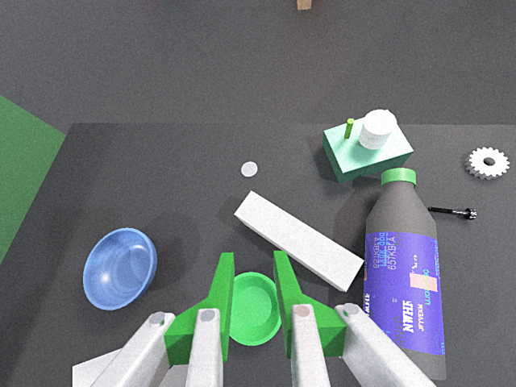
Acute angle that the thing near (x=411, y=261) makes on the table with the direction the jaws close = 77°
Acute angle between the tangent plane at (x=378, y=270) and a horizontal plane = 50°
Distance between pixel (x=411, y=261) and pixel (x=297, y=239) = 9 cm
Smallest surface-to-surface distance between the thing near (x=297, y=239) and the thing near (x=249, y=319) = 3 cm
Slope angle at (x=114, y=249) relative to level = 51°
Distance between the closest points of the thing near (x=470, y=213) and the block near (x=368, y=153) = 6 cm
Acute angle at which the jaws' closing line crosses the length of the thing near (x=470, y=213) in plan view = 15°
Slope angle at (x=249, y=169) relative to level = 0°
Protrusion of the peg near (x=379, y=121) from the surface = 3 cm
